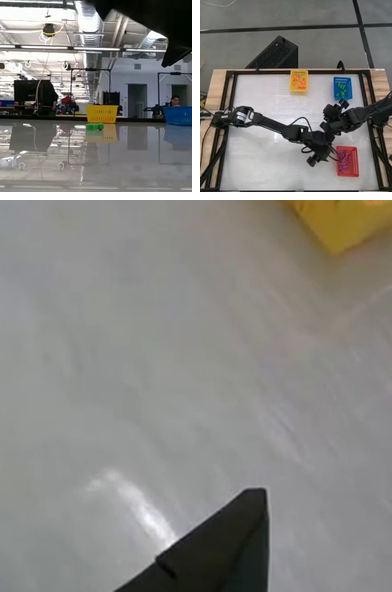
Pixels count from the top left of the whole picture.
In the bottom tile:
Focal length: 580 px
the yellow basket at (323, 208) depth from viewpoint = 31.4 cm
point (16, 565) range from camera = 23.9 cm
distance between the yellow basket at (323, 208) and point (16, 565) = 23.0 cm
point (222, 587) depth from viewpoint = 6.8 cm
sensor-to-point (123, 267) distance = 30.6 cm
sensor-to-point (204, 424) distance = 27.9 cm
